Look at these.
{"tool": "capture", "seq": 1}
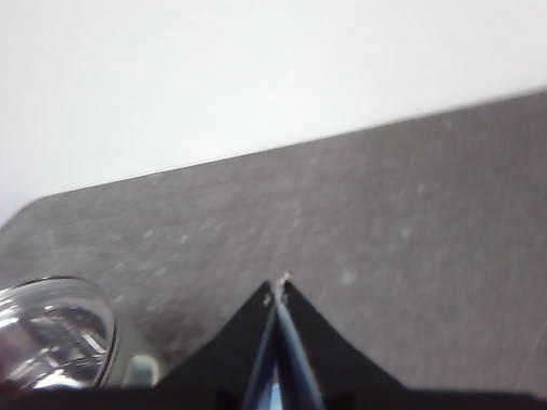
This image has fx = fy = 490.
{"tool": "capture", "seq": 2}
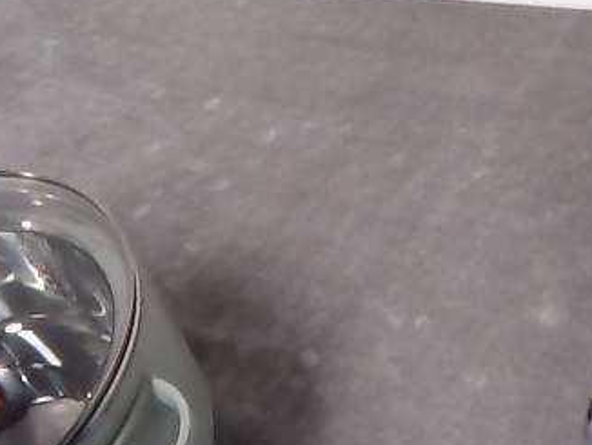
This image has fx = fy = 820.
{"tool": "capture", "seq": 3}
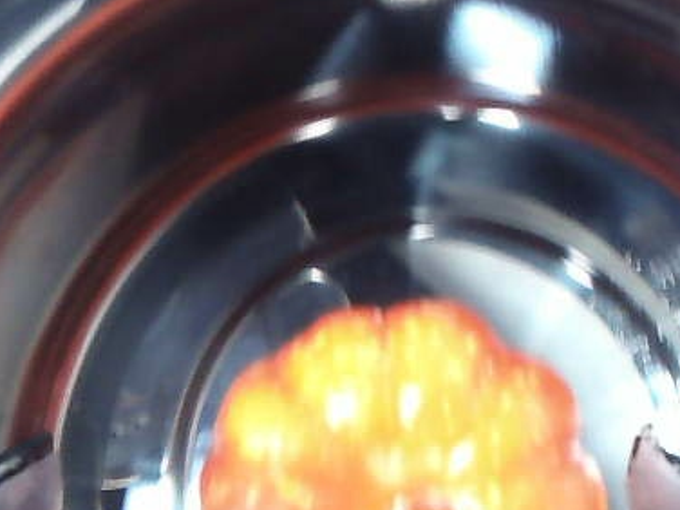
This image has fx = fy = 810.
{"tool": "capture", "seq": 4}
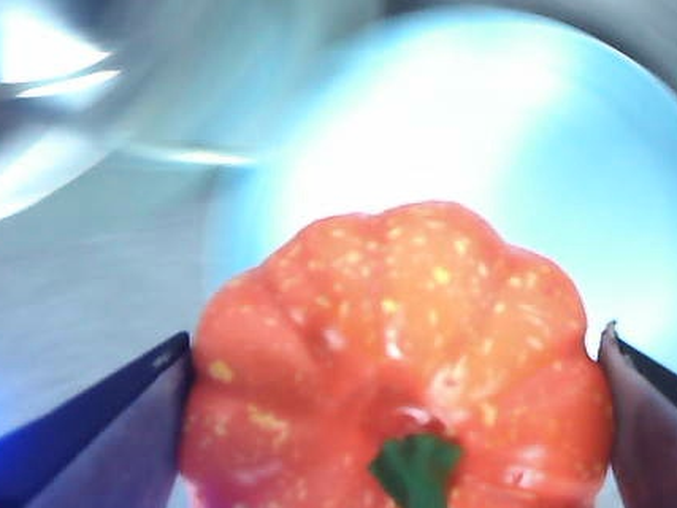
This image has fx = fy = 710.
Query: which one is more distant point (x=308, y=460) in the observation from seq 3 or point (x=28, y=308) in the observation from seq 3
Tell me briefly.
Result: Farther: point (x=28, y=308) in the observation from seq 3
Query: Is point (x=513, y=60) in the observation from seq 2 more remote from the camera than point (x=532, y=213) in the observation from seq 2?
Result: Yes.
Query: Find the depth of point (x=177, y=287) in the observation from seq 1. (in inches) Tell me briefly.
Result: 24.9 inches or so.
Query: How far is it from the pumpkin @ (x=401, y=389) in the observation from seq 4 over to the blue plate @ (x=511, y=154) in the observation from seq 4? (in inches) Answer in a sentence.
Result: It's about 8.0 inches.
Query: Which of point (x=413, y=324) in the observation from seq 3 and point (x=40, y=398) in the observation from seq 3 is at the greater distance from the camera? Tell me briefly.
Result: Farther: point (x=40, y=398) in the observation from seq 3
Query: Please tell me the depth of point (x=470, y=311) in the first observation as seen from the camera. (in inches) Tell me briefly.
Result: Close to 17.5 inches.
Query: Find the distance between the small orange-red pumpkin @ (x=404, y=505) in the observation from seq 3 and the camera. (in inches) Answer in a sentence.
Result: I'd say 5.2 inches.
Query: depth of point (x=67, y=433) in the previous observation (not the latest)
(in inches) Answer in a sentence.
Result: Its depth is about 7.2 inches.
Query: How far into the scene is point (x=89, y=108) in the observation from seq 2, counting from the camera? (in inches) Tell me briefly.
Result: Around 30.2 inches.
